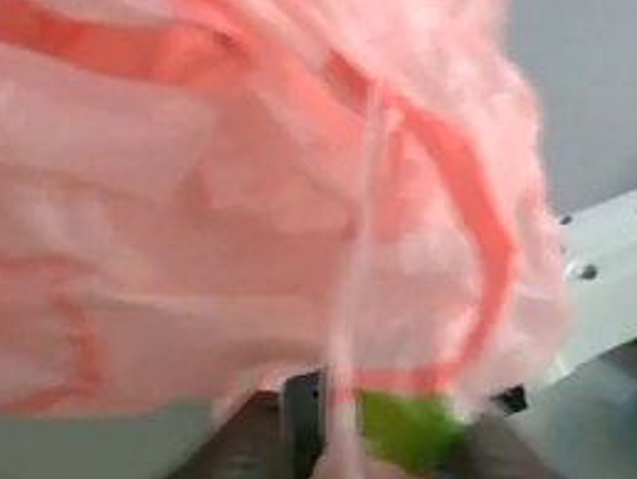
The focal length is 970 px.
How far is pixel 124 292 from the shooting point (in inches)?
5.57

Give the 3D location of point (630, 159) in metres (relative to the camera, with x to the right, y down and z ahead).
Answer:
(0.256, -0.065, 0.783)

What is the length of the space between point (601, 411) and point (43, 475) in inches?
17.34

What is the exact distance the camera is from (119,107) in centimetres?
13.0

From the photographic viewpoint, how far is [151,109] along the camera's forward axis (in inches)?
5.10

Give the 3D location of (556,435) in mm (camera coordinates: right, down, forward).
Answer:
(168, 139, 668)

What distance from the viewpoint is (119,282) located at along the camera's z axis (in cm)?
14.1

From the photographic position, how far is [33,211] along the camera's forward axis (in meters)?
0.137

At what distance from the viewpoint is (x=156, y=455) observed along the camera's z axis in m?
0.479

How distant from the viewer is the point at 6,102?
5.11 inches

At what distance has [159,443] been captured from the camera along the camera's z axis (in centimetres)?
48.6

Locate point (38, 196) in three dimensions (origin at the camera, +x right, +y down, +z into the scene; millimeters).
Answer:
(-39, -6, 136)

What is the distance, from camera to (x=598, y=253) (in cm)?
41.6
